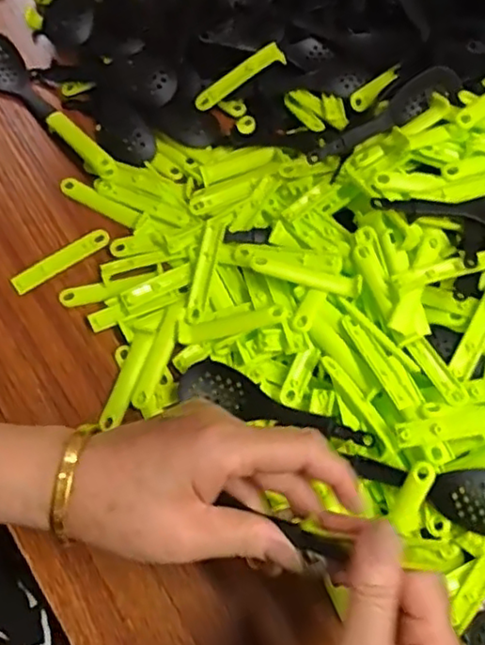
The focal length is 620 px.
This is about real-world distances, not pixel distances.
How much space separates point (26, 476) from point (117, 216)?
0.239 m

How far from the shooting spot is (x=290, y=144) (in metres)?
0.493

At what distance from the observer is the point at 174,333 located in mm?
434

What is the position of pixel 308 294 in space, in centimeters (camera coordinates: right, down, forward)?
(4.5, -1.9, 42.5)

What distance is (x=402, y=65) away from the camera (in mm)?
497

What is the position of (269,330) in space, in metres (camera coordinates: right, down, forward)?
(0.018, 0.006, 0.416)

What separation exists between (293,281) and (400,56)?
0.726 ft

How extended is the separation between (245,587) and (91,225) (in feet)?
0.926

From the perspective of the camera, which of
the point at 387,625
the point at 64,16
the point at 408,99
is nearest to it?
the point at 387,625

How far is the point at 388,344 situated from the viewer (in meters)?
0.403

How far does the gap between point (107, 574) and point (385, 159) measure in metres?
0.337

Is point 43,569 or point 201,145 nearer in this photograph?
point 43,569

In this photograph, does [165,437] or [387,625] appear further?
[165,437]

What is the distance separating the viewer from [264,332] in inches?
16.39

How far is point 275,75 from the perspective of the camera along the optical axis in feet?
1.647

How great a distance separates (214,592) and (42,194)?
1.055 feet

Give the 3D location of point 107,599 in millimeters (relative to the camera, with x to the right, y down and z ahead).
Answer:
(-84, 173, 384)

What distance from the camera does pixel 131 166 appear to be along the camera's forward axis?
49.1 centimetres

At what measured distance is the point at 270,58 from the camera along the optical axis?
0.494 m

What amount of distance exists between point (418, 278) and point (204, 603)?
24.8cm

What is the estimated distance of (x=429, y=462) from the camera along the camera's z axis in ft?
1.188

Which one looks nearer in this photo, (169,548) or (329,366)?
(169,548)

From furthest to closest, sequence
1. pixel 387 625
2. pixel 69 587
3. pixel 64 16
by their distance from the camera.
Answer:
1. pixel 64 16
2. pixel 69 587
3. pixel 387 625
